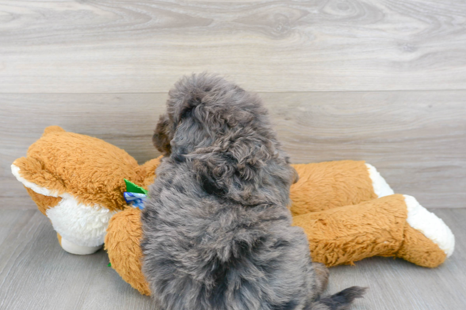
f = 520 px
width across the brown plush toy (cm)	23
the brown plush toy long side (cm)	50
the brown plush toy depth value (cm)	64
